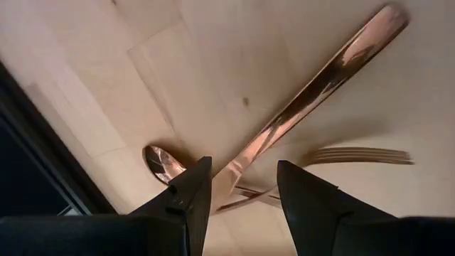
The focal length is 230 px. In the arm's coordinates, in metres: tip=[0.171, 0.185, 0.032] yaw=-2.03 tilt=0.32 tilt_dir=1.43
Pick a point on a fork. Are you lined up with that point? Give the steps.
Fork: pixel (343, 153)
Spot straight below the gripper: (264, 135)
Offset right in the image ≈ 0.047 m
Offset up in the image ≈ -0.007 m
Image right, in the arm's axes = (cos(yaw), sin(yaw)) = (cos(-2.03), sin(-2.03)) = (-0.443, -0.896)
Image up, in the arm's axes = (-sin(yaw), cos(yaw)) = (0.896, -0.443)
Move = offset right × image right + offset up × image up = 0.047 × (-0.443, -0.896) + (-0.007) × (0.896, -0.443) = (-0.027, -0.039) m
New position = tip + move = (0.171, 0.185) + (-0.027, -0.039) = (0.144, 0.146) m
Distance to move = √((-0.027)² + (-0.039)²) = 0.047 m
Lined up (within 0.02 m)? 0.047 ≥ 0.02, so no
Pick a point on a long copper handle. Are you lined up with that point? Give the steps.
Long copper handle: pixel (387, 23)
Spot straight below the gripper: (264, 135)
Offset right in the image ≈ 0.051 m
Offset up in the image ≈ 0.063 m
Image right, in the arm's axes = (cos(yaw), sin(yaw)) = (cos(-2.03), sin(-2.03)) = (-0.443, -0.896)
Image up, in the arm's axes = (-sin(yaw), cos(yaw)) = (0.896, -0.443)
Move = offset right × image right + offset up × image up = 0.051 × (-0.443, -0.896) + 0.063 × (0.896, -0.443) = (0.034, -0.074) m
New position = tip + move = (0.171, 0.185) + (0.034, -0.074) = (0.205, 0.111) m
Distance to move = √(0.034² + (-0.074)²) = 0.081 m
Lined up (within 0.02 m)? 0.081 ≥ 0.02, so no
